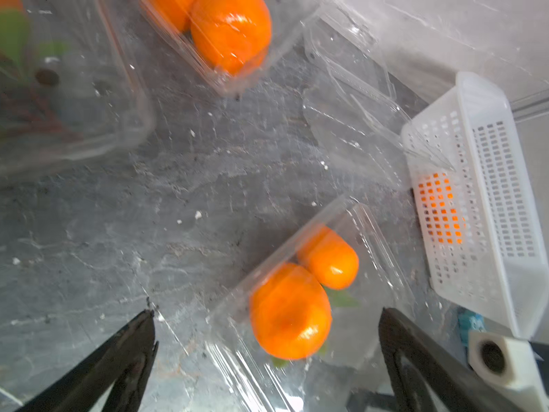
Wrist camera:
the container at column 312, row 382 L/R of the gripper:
right
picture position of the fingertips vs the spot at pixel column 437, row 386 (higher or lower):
higher
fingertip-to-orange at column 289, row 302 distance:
8.2 centimeters
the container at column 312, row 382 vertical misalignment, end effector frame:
down by 17.8 centimeters
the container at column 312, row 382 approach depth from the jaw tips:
6.8 centimeters
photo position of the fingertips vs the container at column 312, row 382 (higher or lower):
higher
